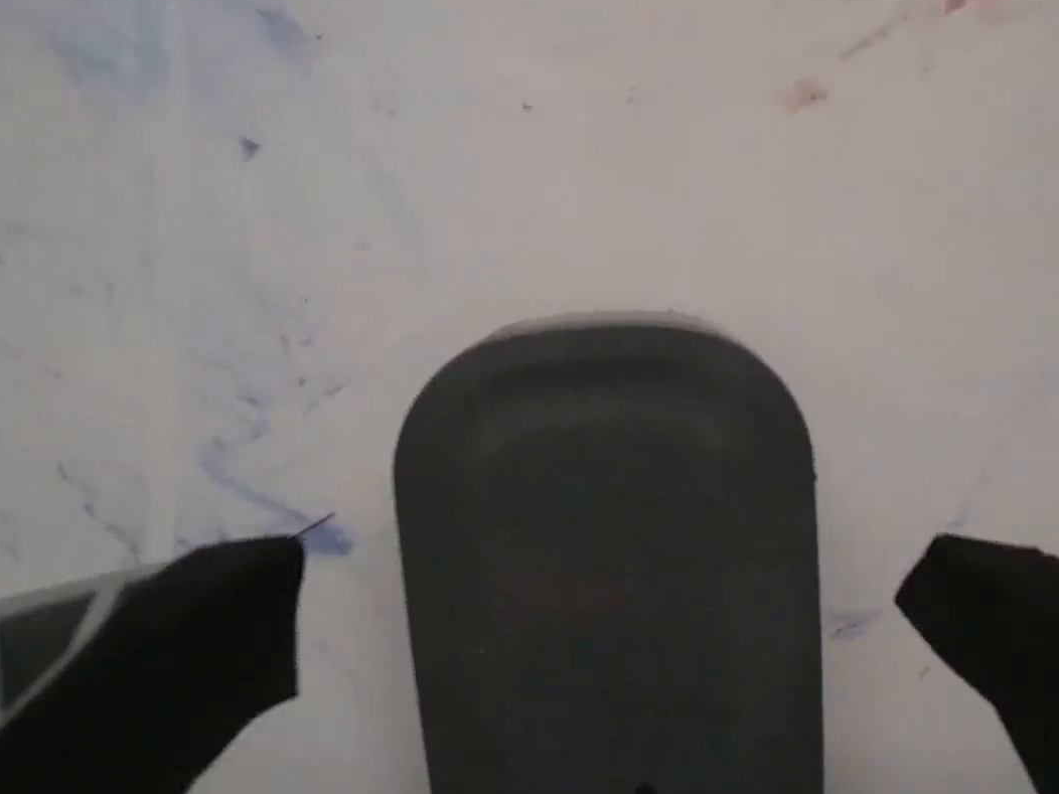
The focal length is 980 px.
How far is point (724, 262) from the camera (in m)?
0.15
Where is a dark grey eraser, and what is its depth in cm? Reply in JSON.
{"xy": [603, 682], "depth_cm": 13.7}
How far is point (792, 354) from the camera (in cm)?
15.3
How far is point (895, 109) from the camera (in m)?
0.15
